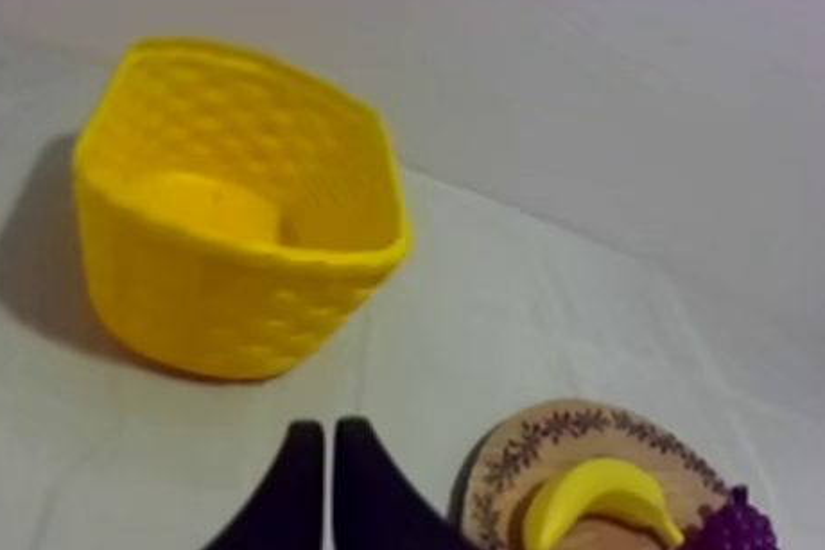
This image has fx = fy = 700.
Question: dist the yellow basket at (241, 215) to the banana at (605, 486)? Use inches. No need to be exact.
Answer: 13

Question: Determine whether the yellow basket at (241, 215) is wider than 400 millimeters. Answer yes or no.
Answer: No.

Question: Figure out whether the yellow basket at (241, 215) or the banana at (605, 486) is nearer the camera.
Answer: banana

